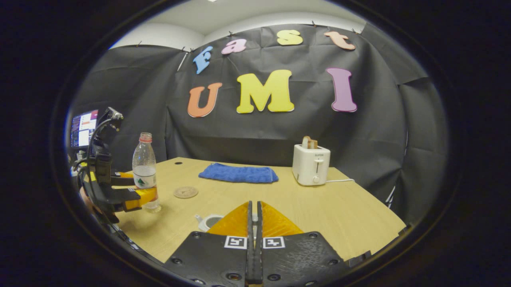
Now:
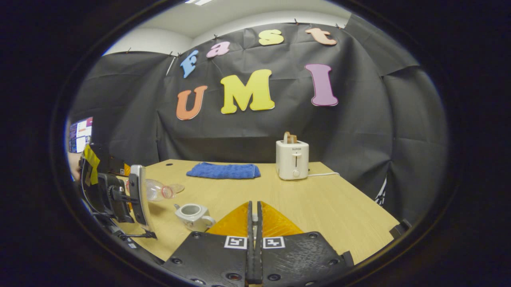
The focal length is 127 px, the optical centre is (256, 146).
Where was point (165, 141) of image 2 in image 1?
[174, 138]
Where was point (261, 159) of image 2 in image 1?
[276, 162]
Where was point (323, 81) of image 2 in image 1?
[344, 86]
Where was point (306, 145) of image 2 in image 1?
[328, 151]
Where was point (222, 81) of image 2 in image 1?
[238, 79]
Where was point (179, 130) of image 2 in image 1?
[190, 127]
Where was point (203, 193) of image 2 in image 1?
[219, 199]
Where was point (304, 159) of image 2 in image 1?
[325, 165]
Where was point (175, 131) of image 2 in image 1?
[185, 128]
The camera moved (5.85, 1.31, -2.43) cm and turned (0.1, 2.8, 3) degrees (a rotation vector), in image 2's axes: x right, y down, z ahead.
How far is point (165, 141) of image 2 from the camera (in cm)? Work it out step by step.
In image 1: (174, 138)
Lens distortion: too large to triangulate
Depth ~ 94.3 cm
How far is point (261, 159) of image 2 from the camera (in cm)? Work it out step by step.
In image 1: (276, 162)
Lens distortion: small
Without the rotation = (276, 162) rotated by (-0.1, -2.8, -3) degrees = (270, 161)
Disparity in x = 270 - 261 = 9 px, too small to triangulate
Depth ~ 76.4 cm
